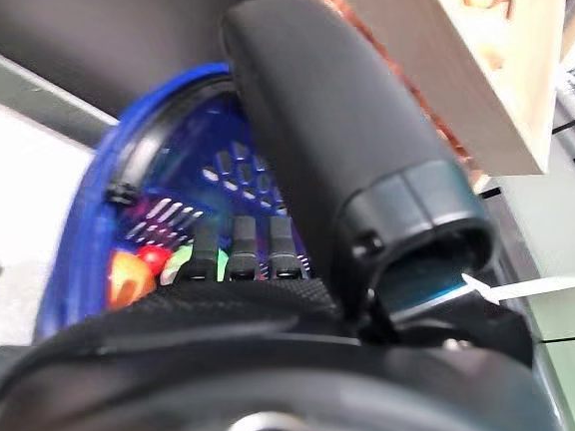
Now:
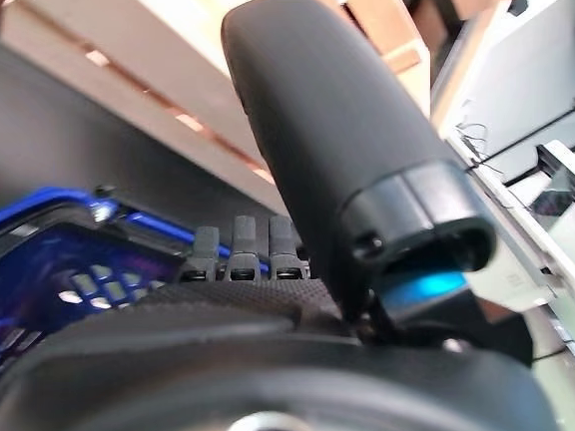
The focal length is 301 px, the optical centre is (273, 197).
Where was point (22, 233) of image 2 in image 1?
[207, 95]
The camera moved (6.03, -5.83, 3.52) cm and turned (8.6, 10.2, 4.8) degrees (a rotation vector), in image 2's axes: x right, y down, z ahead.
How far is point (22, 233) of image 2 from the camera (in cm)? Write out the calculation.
Match in image 1: (207, 95)
Lens distortion: small
Corrected for the turn = (207, 95) rotated by (-8.6, -10.2, -4.8) degrees = (145, 147)
Disparity in x = 145 - 22 = 123 px
Pixels from centre = 145 - 273 = -128 px
Depth = (focal length · move right - pixels from centre · move ahead) / disparity = (301 · 6.03 - (-128) · 3.52) / 123 = (1815.03 - (-450.56)) / 123 = 2265.59 / 123 = 18.4 cm
